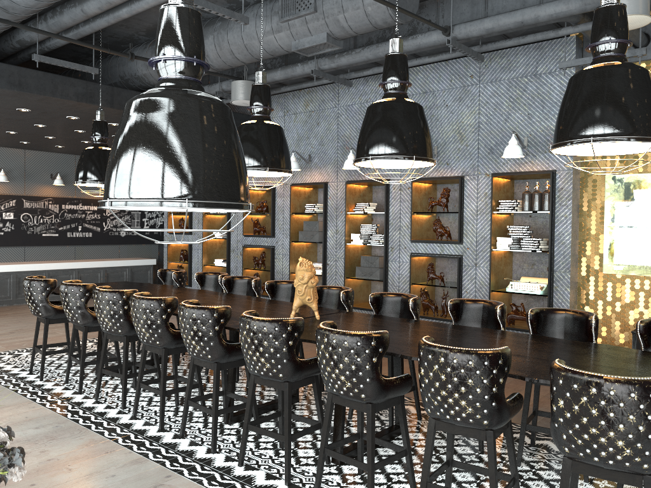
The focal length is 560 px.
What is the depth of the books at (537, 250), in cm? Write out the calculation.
Endpoints: (521, 249), (548, 249)
Real size ≈ 31.2 cm
Apparent size = 548 − 521 = 27 px
Depth = focal length × real size ÷ apparent size = 560 × 31.2 ÷ 27 = 647.1 cm
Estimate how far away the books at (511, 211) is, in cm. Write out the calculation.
Endpoints: (497, 211), (522, 210)
Real size ≈ 29.9 cm
Apparent size = √((522 − 497)² + (211 − 210)²) = 25 px
Depth = focal length × real size ÷ apparent size = 560 × 29.9 ÷ 25 = 669.8 cm
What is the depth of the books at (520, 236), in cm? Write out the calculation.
Endpoints: (509, 236), (531, 236)
Real size ≈ 25.5 cm
Apparent size = 531 − 509 = 22 px
Depth = focal length × real size ÷ apparent size = 560 × 25.5 ÷ 22 = 649.1 cm
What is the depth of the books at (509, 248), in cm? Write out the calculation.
Endpoints: (495, 248), (520, 248)
Real size ≈ 30.5 cm
Apparent size = 520 − 495 = 25 px
Depth = focal length × real size ÷ apparent size = 560 × 30.5 ÷ 25 = 683.2 cm
